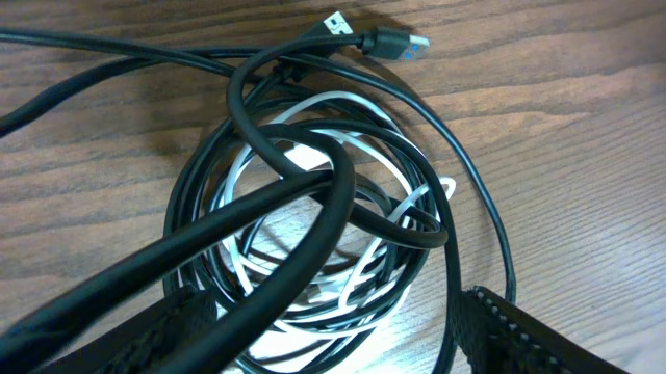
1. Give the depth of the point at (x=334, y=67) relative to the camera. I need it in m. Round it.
0.15 meters.
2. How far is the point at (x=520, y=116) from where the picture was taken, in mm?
190 millimeters.
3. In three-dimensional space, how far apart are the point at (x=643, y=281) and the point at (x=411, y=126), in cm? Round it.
21 centimeters.
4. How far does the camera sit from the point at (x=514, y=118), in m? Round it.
0.19 meters.
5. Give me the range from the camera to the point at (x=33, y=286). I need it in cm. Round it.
14 centimeters.
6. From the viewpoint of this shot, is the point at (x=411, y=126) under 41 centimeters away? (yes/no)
Yes.
